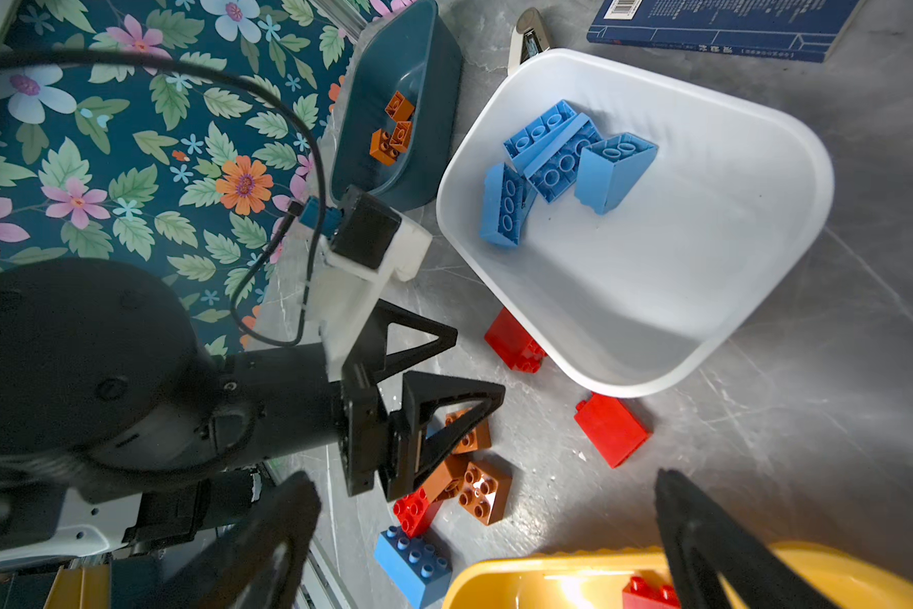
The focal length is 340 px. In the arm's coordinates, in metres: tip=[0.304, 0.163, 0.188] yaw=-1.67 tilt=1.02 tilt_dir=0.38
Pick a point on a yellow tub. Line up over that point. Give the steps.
Yellow tub: pixel (581, 580)
Spot straight below the gripper: (641, 460)
Offset right in the image ~ -0.049 m
Offset up in the image ~ -0.069 m
Image right, in the arm's axes = (cos(yaw), sin(yaw)) = (cos(-1.67), sin(-1.67)) = (-0.099, -0.995)
Image up, in the arm's axes = (-sin(yaw), cos(yaw)) = (0.995, -0.099)
Move = offset right * image right + offset up * image up = -0.049 * (-0.099, -0.995) + (-0.069) * (0.995, -0.099) = (-0.064, 0.056) m
Goal = tip + move = (0.304, 0.163) + (-0.064, 0.056) = (0.240, 0.219) m
Length of the move = sqrt((-0.064)**2 + 0.056**2) = 0.085 m
Lined up before moving (within 0.02 m)? 0.085 >= 0.02, so no
